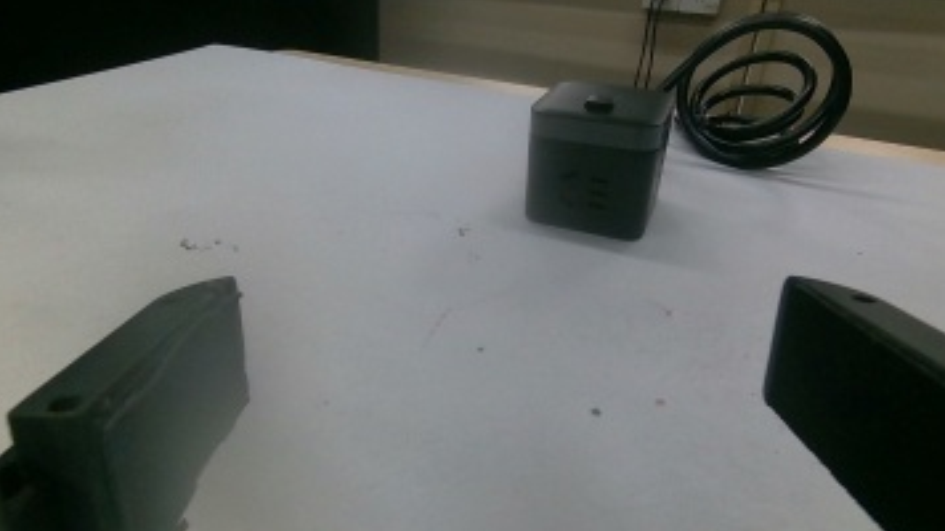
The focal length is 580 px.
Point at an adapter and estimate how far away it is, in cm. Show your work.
Pixel: (601, 123)
Endpoints: (529, 151), (659, 167)
Size in pixels = √((659 - 529)² + (167 - 151)²) = 131 px
Real size ≈ 5.8 cm
Depth = focal length × real size / size in pixels = 580 × 5.8 / 131 = 25.7 cm
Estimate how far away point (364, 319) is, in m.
0.221
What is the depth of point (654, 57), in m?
1.420
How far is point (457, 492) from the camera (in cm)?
15.6
